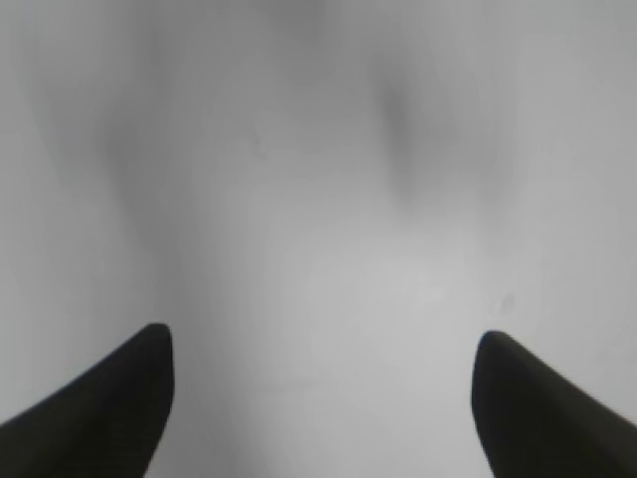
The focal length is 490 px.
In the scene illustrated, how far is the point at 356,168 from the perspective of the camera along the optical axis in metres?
0.184

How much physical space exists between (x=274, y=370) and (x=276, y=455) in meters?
0.044

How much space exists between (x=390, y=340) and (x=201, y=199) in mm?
96

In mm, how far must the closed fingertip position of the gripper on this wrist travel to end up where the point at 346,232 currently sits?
77

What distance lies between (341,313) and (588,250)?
0.316 ft

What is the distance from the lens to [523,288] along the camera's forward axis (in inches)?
7.48

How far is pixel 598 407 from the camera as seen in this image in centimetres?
8.7

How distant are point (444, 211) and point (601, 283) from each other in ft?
0.213

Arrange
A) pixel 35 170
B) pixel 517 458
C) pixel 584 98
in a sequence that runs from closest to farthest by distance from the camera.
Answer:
1. pixel 517 458
2. pixel 584 98
3. pixel 35 170

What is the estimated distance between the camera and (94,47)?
182mm

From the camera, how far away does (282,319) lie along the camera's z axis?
0.205 meters

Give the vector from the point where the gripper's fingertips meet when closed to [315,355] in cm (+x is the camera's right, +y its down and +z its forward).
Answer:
(-0.4, 2.4, 8.8)

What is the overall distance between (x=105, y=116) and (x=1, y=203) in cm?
6.1

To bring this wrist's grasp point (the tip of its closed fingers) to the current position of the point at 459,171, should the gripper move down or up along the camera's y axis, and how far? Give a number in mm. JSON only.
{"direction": "up", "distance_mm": 50}

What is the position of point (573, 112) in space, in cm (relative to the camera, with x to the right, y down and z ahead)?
(8.8, -3.8, 17.1)

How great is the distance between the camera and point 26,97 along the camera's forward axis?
0.624 feet

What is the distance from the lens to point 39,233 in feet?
0.674

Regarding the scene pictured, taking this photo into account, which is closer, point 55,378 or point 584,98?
point 584,98

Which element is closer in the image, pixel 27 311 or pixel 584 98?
pixel 584 98

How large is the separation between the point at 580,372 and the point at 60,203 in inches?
8.68

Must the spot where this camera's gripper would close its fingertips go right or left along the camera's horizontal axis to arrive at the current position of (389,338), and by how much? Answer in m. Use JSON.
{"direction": "right", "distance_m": 0.027}

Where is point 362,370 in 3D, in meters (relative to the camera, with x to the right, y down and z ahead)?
(0.019, 0.063, 0.208)

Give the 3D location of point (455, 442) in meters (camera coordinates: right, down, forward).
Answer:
(0.059, 0.095, 0.213)

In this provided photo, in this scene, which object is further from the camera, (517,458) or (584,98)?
(584,98)

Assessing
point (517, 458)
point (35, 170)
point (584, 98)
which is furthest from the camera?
point (35, 170)

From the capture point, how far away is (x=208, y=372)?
0.709 feet

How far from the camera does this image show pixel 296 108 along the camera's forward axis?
0.592 ft
